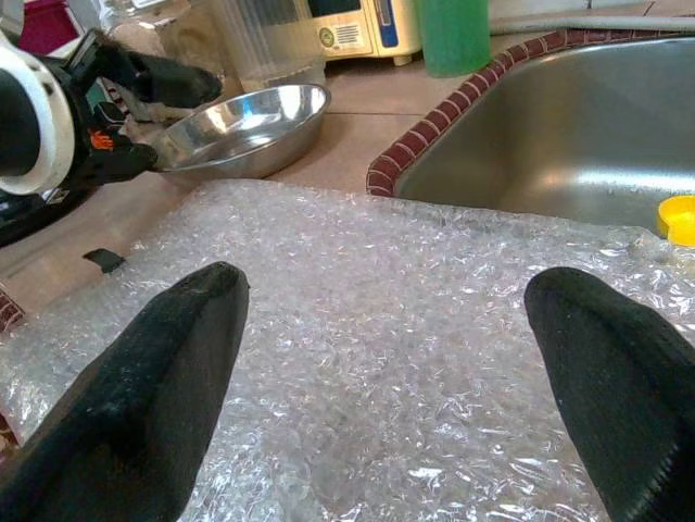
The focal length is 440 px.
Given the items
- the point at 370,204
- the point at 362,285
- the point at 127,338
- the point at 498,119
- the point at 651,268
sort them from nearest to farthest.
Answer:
the point at 127,338
the point at 651,268
the point at 362,285
the point at 370,204
the point at 498,119

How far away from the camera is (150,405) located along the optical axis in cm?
5.7

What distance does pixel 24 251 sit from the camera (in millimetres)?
341

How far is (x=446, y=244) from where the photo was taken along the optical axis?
0.179m

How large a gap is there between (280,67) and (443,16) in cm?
17.0

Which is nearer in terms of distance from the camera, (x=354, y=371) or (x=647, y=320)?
(x=647, y=320)

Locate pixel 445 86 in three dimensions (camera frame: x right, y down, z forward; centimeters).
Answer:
(9.0, -15.2, 38.6)

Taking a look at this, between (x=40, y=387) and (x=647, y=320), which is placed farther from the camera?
(x=40, y=387)

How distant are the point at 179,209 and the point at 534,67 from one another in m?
0.351

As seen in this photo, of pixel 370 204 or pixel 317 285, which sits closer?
pixel 317 285

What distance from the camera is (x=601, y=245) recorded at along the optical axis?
0.490 feet

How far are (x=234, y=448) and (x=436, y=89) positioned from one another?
346mm

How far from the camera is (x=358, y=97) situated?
416mm

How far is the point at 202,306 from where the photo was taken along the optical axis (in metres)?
0.077

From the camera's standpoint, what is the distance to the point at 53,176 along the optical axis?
0.218 m

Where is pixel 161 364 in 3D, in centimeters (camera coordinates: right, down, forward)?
(-2.6, 1.6, 6.2)

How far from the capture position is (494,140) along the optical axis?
40.5 centimetres

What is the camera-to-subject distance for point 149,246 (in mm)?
257

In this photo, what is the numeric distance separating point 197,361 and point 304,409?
0.232 ft

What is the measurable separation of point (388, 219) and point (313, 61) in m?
0.318

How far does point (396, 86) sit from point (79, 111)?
27.9cm

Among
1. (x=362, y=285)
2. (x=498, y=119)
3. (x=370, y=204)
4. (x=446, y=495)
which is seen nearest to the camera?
(x=446, y=495)

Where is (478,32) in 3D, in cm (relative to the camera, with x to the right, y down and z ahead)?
(11.7, -19.6, 37.7)
